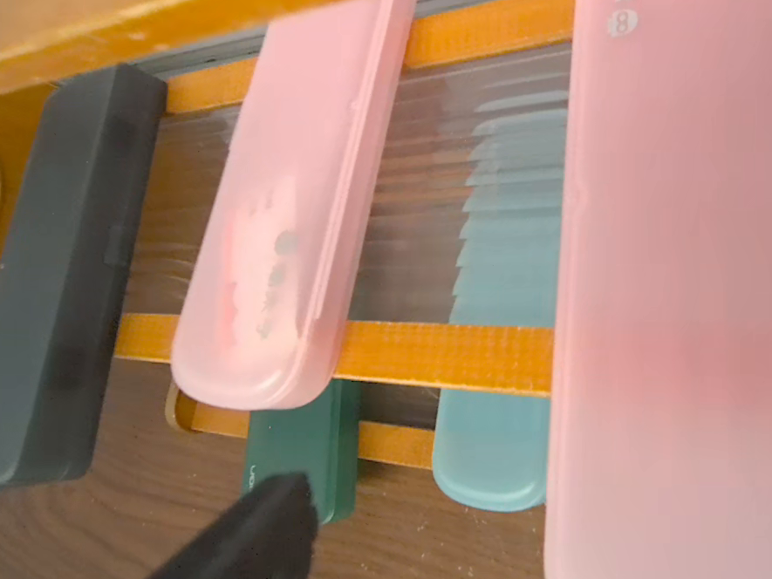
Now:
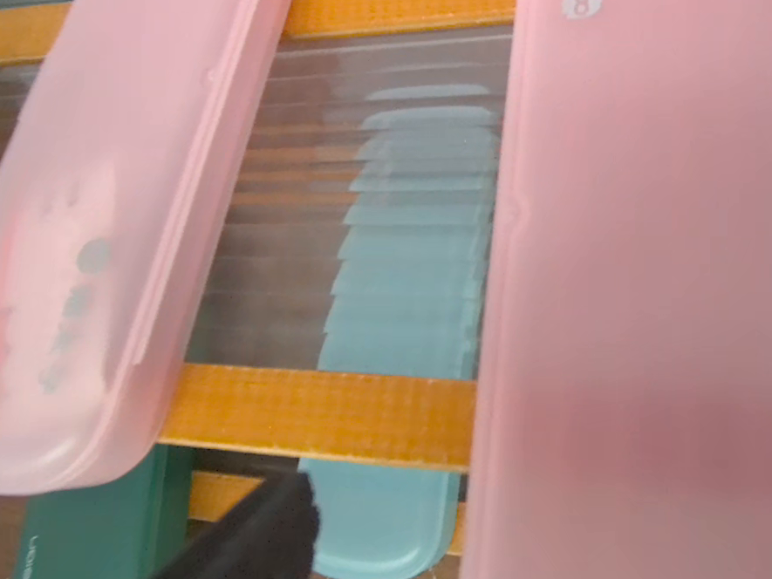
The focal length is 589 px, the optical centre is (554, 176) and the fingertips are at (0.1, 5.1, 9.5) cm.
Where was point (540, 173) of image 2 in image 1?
[594, 165]
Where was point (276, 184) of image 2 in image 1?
[407, 184]
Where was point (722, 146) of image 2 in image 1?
[738, 129]
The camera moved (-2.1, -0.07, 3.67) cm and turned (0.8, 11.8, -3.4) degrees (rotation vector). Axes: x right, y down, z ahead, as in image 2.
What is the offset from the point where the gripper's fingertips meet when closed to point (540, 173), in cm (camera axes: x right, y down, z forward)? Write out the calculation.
In image 1: (594, 165)
Lens distortion: small
Without the rotation = (594, 165) rotated by (-0.8, -11.8, 3.4) degrees = (473, 172)
Shift in x = 473 − 540 = -67 px
Pixels from centre = 473 − 554 = -81 px
Depth = (focal length × move right − pixels from centre × move ahead) / shift = (589 × (-2.1) − (-81) × 3.67) / (-67) = (-1236.9 − (-297.27)) / (-67) = -939.63 / (-67) = 14.0 cm
Right of the camera = (x − centre x) × depth / focal length = (540 − 554) × 14.0 / 589 = -0.3 cm
Down from the camera = (y − centre y) × depth / focal length = (173 − 176) × 14.0 / 589 = -0.1 cm
Offset = (right, down, depth) − fingertips = (-0.3, -0.1, 14.0) − (0.1, 5.1, 9.5) = (-0.4, -5.2, 4.5) cm
Between the fingers? no
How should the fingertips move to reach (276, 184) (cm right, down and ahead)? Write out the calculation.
In image 1: (407, 184)
Lens distortion: small
Without the rotation = (407, 184) rotated by (-0.8, -11.8, 3.4) degrees = (269, 180)
Shift in x = 269 − 276 = -7 px, too small to triangulate
Depth by eye ≈ 17.5 cm
Right of the camera = (x − centre x) × depth / focal length = (276 − 554) × 17.5 / 589 = -8.3 cm
Down from the camera = (y − centre y) × depth / focal length = (184 − 176) × 17.5 / 589 = 0.2 cm
Offset = (right, down, depth) − fingertips = (-8.3, 0.2, 17.5) − (0.1, 5.1, 9.5) = (-8.4, -4.9, 8.0) cm
Between the fingers? no
